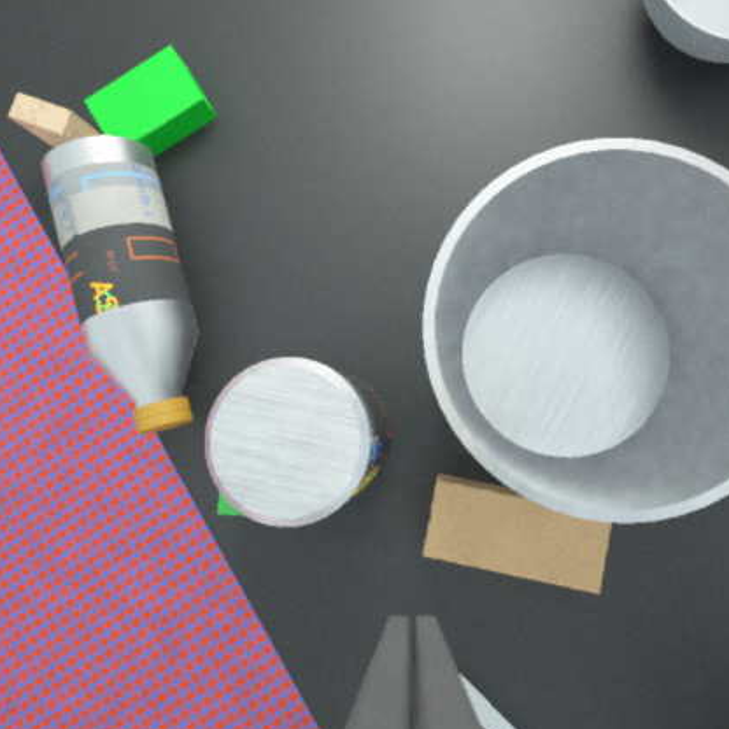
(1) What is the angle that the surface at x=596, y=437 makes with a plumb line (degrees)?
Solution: 90 degrees
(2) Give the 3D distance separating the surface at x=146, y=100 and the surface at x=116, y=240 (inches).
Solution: 3.9 inches
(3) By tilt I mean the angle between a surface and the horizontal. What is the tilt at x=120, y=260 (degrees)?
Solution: 20 degrees
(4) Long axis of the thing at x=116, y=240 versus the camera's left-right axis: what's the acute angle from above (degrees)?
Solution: 74 degrees
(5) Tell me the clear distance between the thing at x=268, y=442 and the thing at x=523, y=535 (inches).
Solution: 1.2 inches
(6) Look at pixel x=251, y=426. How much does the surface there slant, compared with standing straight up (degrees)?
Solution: 90 degrees
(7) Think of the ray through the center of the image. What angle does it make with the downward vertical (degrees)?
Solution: 9 degrees
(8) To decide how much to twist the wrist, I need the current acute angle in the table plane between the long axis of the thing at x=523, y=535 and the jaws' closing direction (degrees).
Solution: 12 degrees
